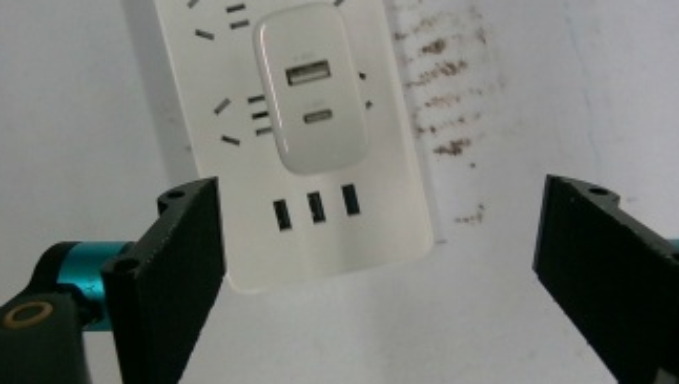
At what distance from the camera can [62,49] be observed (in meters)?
0.204

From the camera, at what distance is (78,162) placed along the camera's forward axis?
211mm

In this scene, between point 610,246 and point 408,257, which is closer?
point 610,246

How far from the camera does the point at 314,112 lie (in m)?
0.175

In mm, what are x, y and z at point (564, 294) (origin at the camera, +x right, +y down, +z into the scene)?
(46, 21, 95)

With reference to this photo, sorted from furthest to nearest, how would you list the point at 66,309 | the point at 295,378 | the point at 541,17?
the point at 295,378 > the point at 541,17 > the point at 66,309

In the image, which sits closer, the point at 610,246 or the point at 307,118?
the point at 610,246

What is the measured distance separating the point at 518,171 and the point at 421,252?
0.064m

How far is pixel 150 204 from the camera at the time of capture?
21.2 cm

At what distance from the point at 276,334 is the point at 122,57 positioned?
148 millimetres

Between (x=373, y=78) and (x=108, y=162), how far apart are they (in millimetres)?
130

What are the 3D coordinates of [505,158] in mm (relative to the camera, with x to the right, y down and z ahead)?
(75, -15, 207)

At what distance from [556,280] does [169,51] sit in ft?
0.509

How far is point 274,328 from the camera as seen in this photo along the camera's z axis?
21.9cm

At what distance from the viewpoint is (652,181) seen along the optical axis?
0.680 ft

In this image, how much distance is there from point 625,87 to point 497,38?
61mm

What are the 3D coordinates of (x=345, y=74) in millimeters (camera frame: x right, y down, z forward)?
(2, -45, 173)

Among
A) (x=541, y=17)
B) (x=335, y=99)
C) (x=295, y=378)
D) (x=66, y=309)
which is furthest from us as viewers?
(x=295, y=378)

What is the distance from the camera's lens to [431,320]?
0.714 feet

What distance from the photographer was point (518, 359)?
0.721ft

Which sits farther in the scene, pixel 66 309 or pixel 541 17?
pixel 541 17

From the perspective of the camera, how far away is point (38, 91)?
8.14 inches

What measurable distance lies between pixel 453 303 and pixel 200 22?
165mm
